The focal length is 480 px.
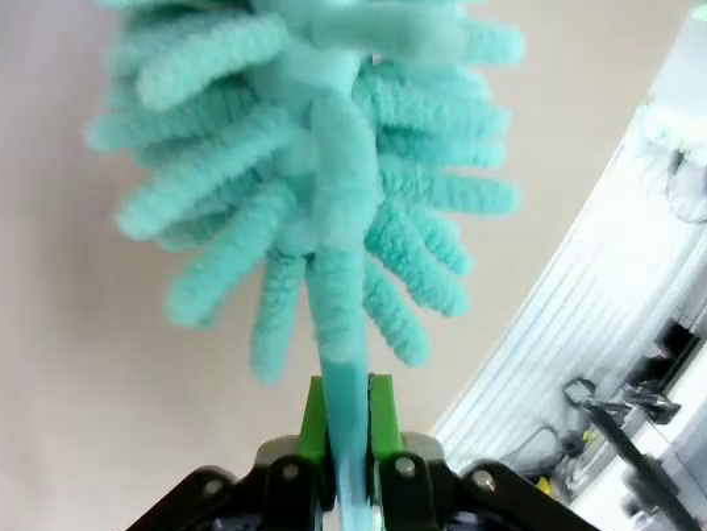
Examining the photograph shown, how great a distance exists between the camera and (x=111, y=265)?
242 mm

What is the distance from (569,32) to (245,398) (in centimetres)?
32.0

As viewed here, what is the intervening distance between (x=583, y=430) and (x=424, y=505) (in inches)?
30.31

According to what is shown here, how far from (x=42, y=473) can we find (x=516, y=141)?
0.43 metres

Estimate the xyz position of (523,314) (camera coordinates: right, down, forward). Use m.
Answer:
(0.212, 0.059, 0.568)

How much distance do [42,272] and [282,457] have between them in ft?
0.67

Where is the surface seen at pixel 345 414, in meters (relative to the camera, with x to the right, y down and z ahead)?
(-0.002, 0.036, 0.111)

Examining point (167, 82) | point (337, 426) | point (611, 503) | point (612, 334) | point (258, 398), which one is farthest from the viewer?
point (611, 503)

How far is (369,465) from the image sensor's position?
118 mm

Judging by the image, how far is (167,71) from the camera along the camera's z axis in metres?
0.07

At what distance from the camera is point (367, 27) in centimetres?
7.6

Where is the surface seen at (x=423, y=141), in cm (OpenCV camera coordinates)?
(1.5, -2.7, 10.1)

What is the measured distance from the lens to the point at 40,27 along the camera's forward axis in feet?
0.56

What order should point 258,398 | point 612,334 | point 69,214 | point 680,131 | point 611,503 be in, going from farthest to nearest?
1. point 611,503
2. point 612,334
3. point 680,131
4. point 258,398
5. point 69,214

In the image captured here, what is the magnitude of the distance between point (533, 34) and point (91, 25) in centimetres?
23.4

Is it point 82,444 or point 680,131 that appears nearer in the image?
point 82,444

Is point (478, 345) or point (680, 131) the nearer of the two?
point (478, 345)

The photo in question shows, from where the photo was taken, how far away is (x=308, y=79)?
0.08 metres

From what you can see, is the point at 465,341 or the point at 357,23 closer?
the point at 357,23

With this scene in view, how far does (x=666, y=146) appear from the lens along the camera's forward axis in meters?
0.47

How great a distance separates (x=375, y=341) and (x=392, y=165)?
233 millimetres

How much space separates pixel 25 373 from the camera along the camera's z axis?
25.6cm

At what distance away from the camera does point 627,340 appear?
0.67 meters
